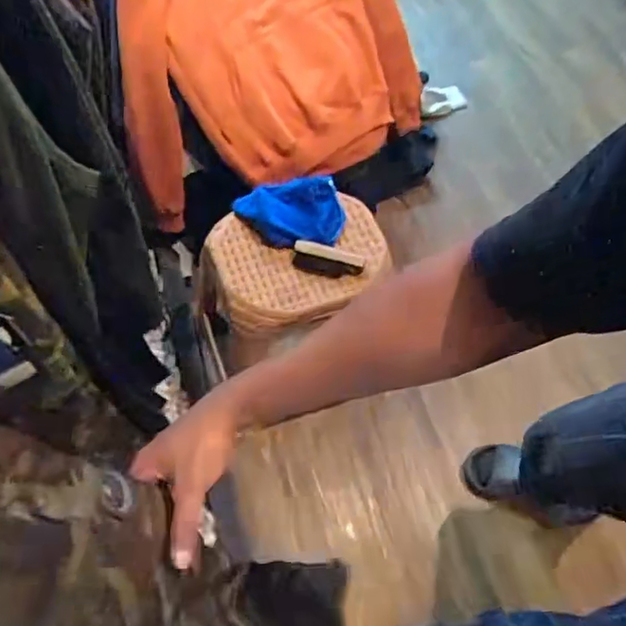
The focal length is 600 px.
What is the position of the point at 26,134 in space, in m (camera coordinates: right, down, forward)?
(-0.260, -0.162, 0.518)

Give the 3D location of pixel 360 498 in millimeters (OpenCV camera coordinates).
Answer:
(97, 390, 1316)

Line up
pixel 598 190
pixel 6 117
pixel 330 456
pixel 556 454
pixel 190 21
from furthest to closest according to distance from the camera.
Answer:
pixel 330 456, pixel 190 21, pixel 556 454, pixel 6 117, pixel 598 190

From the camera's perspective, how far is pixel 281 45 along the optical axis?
1197 millimetres

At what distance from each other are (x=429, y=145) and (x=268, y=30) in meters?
0.669

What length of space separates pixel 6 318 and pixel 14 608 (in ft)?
0.687

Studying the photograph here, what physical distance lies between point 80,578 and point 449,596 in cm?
104.1

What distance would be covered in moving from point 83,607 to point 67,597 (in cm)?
1.5

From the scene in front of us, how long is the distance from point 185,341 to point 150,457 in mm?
899

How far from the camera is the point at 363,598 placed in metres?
1.235

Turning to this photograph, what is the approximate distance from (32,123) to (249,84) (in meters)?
0.760

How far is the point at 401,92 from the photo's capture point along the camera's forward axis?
1.477 meters

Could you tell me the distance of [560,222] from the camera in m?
0.396

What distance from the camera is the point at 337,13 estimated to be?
1.236 m

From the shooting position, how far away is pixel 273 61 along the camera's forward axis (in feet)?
3.949

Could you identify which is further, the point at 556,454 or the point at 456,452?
the point at 456,452

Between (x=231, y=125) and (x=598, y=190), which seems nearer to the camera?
(x=598, y=190)

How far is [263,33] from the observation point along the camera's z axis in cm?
116.6

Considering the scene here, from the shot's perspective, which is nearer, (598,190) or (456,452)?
(598,190)

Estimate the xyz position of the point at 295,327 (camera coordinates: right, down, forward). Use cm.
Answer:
(-3.2, 2.2, 104.2)

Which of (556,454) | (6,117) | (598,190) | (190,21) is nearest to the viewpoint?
(598,190)

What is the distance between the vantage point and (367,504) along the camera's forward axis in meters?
1.315

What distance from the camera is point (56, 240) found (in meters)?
0.583
